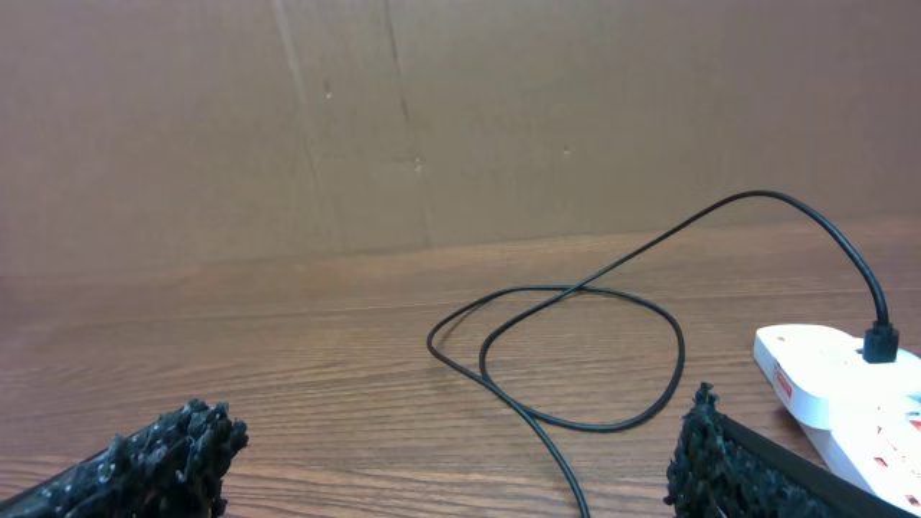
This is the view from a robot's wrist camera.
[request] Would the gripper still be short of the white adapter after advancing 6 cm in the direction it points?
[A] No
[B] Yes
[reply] [B] Yes
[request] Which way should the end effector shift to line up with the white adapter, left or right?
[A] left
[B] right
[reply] [B] right
